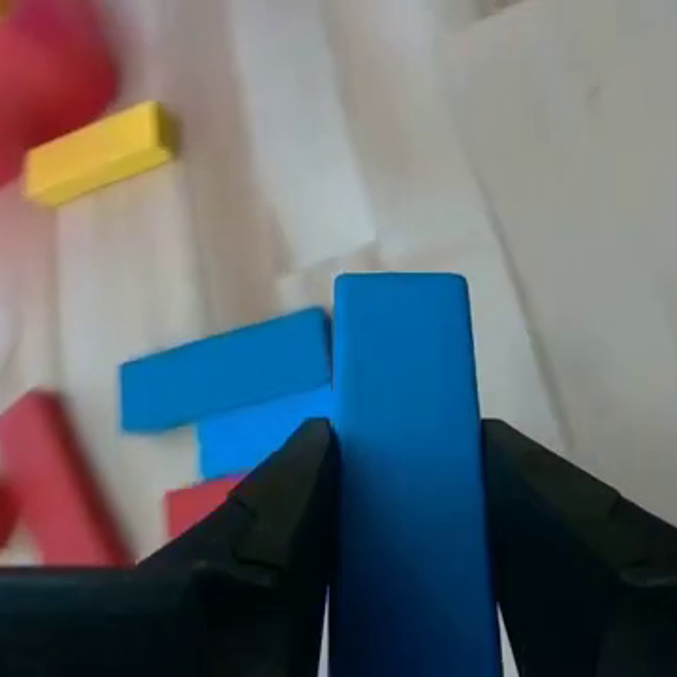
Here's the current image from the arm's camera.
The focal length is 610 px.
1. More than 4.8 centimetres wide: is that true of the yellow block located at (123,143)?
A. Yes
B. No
B
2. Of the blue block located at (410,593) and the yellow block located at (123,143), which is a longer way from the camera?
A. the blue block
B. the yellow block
B
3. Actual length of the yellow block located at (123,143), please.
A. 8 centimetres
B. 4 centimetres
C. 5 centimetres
A
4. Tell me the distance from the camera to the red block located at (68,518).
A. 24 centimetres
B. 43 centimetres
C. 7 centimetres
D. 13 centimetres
A
